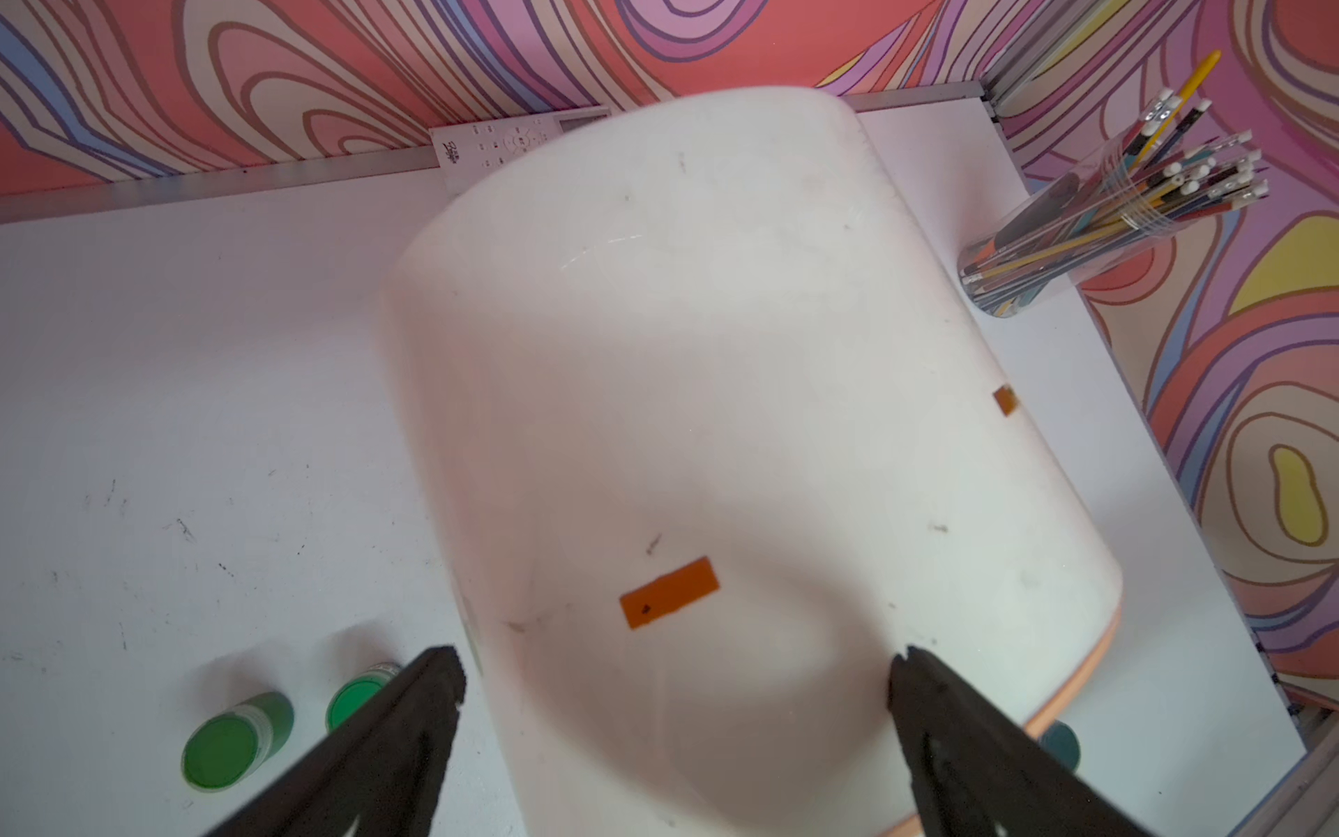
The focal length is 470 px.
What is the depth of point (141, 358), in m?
0.293
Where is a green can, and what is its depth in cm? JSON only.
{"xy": [239, 736], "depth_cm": 23.8}
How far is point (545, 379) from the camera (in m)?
0.117
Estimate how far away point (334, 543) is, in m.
0.294
